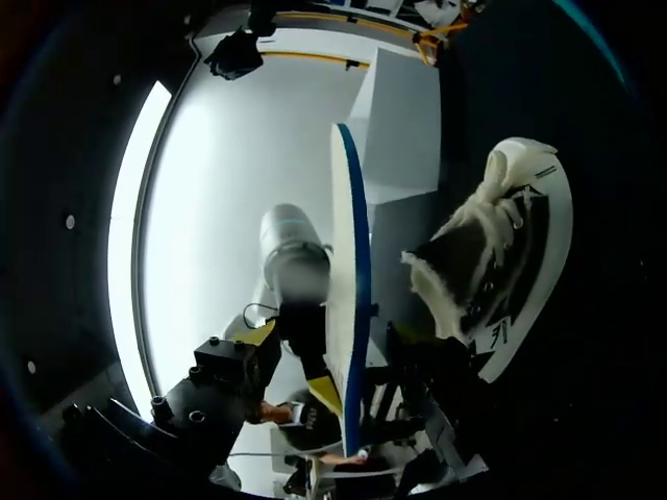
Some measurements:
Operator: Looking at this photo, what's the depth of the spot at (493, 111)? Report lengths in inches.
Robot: 7.6 inches
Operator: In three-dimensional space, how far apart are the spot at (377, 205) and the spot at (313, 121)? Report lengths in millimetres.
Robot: 1180 millimetres
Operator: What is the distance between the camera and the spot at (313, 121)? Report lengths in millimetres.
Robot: 1491 millimetres
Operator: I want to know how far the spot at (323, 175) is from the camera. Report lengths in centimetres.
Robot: 153.7 centimetres
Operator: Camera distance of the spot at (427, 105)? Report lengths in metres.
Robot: 0.326 metres
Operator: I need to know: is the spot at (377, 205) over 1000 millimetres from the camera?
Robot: no
